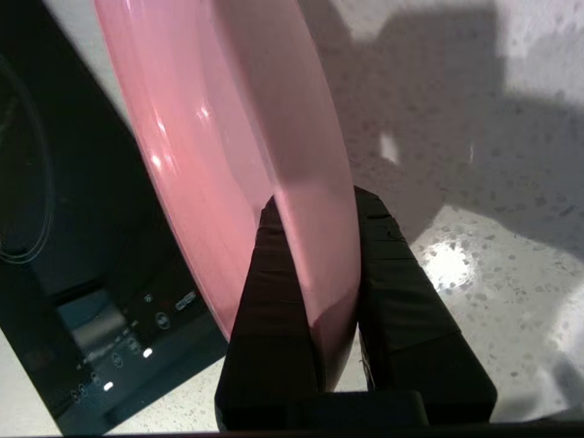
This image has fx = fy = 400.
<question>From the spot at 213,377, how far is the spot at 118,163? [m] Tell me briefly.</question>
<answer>Approximately 0.163 metres.</answer>
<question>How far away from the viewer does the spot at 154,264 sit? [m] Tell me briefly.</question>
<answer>That's 0.277 metres.</answer>
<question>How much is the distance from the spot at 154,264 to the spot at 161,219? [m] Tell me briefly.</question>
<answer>That's roughly 0.035 metres.</answer>
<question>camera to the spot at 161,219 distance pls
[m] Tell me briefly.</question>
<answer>I'd estimate 0.265 metres.</answer>
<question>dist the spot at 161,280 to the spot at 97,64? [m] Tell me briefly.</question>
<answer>Looks like 0.150 metres.</answer>
